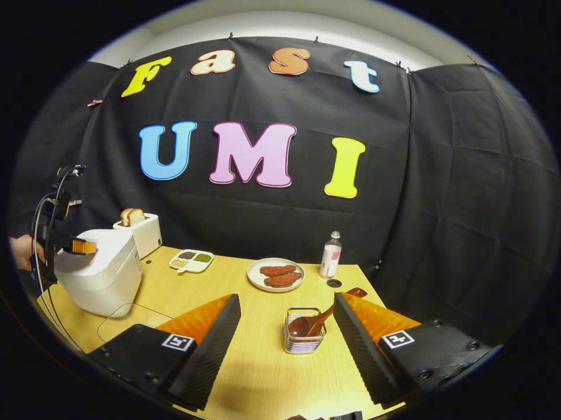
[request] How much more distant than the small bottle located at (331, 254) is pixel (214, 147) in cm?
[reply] 12.5 cm.
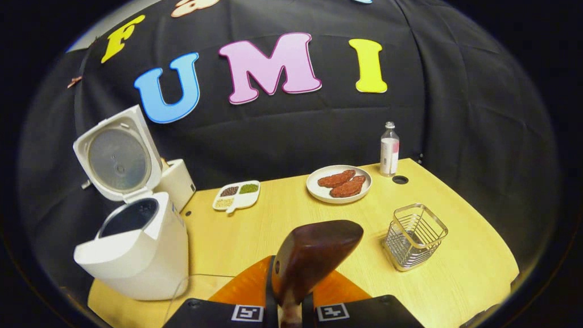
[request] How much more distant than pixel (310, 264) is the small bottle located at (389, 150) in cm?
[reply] 47.5 cm.
